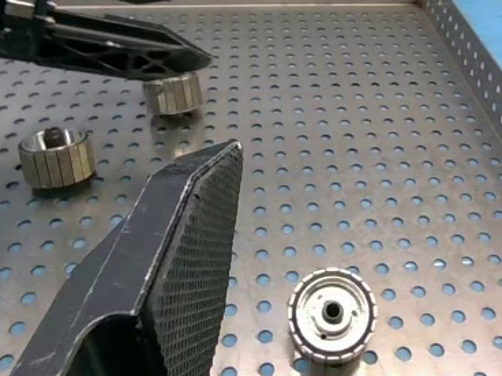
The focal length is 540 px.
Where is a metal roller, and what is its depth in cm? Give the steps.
Location: (57, 153)
Edge pixels: (50, 129), (62, 187)
Size in the image = √((62 − 50)² + (187 − 129)²) = 59 px
Physical size ≈ 3.2 cm
Distance = focal length × physical size ÷ size in the image = 540 × 3.2 ÷ 59 = 29.3 cm
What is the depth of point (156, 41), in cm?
28.8
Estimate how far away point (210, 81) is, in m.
0.383
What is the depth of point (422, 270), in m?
0.262
